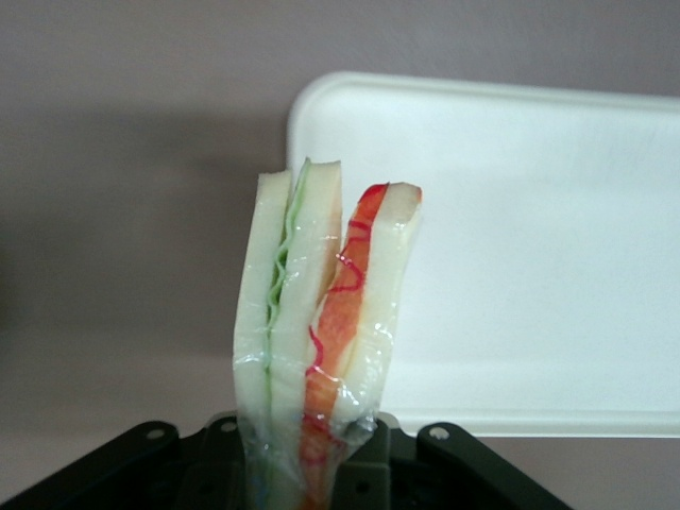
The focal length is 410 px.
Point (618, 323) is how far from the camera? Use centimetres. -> 31.7
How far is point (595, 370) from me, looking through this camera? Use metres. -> 0.333
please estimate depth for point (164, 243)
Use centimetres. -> 27.5
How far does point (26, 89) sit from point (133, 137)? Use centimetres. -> 6.1
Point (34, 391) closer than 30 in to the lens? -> yes
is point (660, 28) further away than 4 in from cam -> yes
